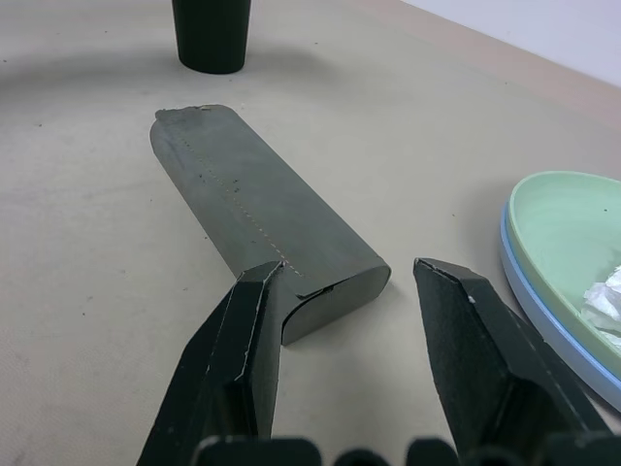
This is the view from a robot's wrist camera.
> Tell me the distance from the viewpoint to the light blue plate at column 542, row 315.
16.4 cm
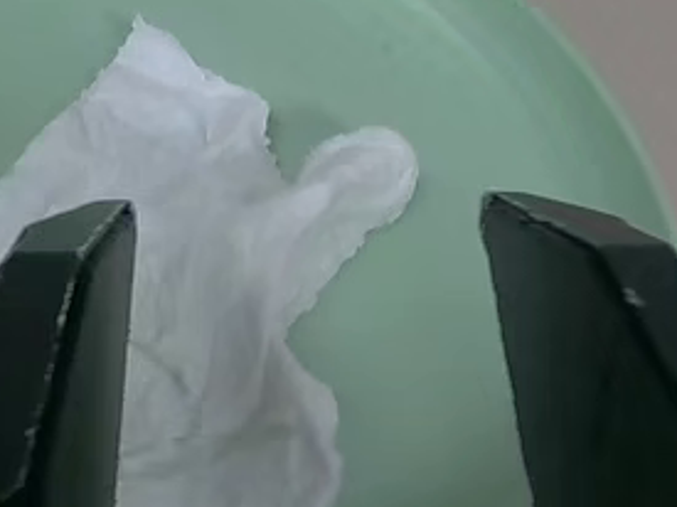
> Tell me the distance from the viewpoint to pixel column 584, row 303.
8.3 cm
